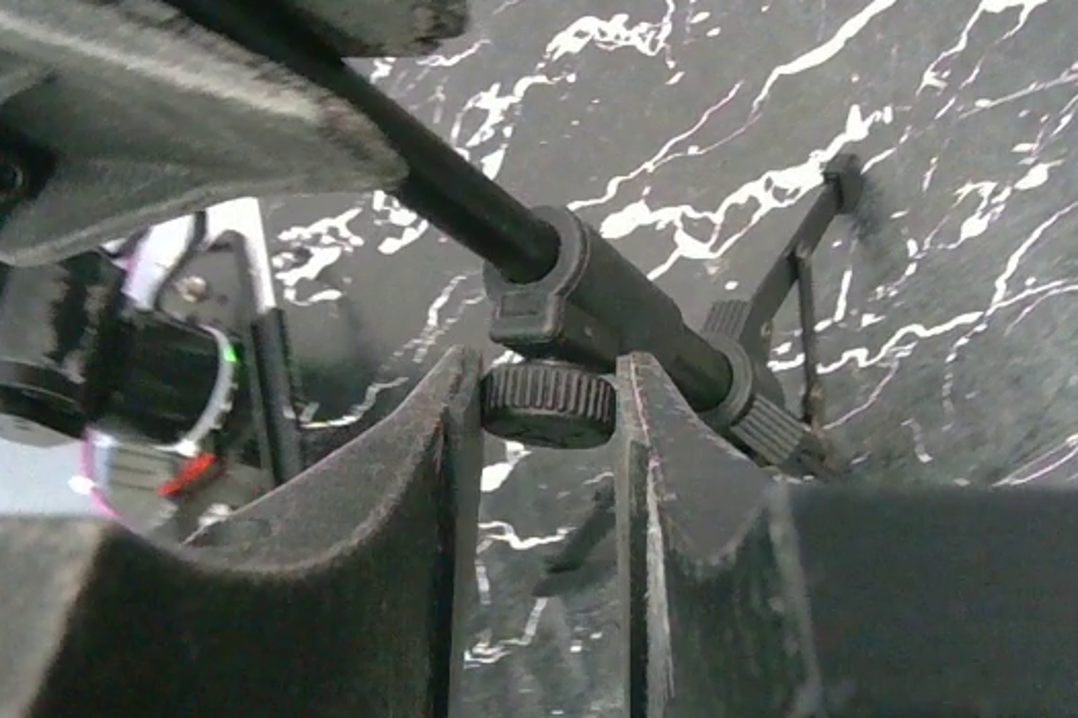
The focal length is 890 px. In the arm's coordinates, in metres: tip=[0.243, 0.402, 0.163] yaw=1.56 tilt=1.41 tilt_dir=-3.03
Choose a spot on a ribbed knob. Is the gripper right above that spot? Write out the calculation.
Ribbed knob: at (545, 399)
Where the gripper would land: (552, 368)
Gap right in the image ≈ 0.005 m
Gap up in the image ≈ -0.009 m
Image right, in the arm's axes = (cos(yaw), sin(yaw)) = (cos(1.56), sin(1.56)) = (0.011, 1.000)
Image up, in the arm's axes = (-sin(yaw), cos(yaw)) = (-1.000, 0.011)
Move = gap right * image right + gap up * image up = 0.005 * (0.011, 1.000) + (-0.009) * (-1.000, 0.011) = (0.009, 0.005) m
New position = tip + move = (0.243, 0.402) + (0.009, 0.005) = (0.252, 0.407) m
Distance to move = sqrt(0.009^2 + 0.005^2) = 0.010 m
Lined up (within 0.02 m)? 0.010 < 0.02, so yes
